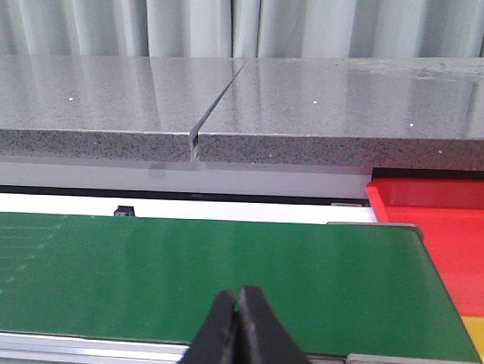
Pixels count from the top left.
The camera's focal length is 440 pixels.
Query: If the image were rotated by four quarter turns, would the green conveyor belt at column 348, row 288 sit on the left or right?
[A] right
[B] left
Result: [A] right
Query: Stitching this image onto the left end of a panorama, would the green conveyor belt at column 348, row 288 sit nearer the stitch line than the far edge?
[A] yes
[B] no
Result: [A] yes
